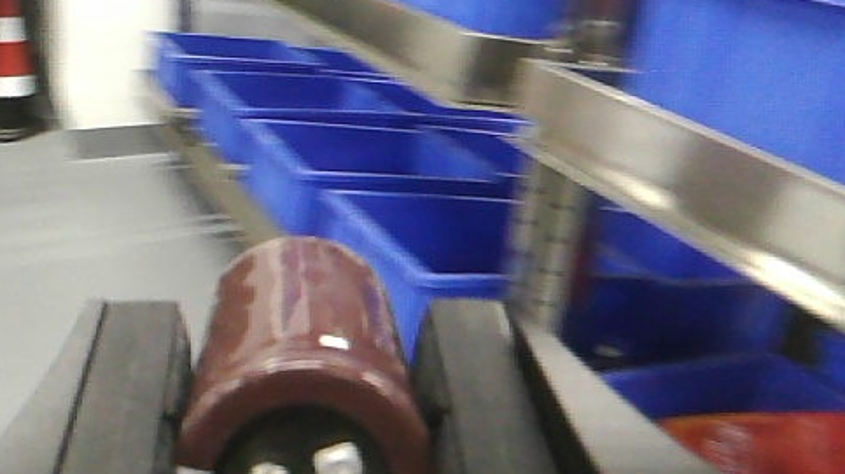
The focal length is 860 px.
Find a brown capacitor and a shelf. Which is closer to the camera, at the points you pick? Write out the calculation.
Brown capacitor: at (305, 408), depth ≈ 9.9 cm
Shelf: at (441, 51), depth ≈ 113.7 cm
Depths: 9.9 < 113.7
Closer to the camera: brown capacitor
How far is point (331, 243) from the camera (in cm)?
13.4
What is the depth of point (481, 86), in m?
1.094
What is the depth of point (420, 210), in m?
1.561
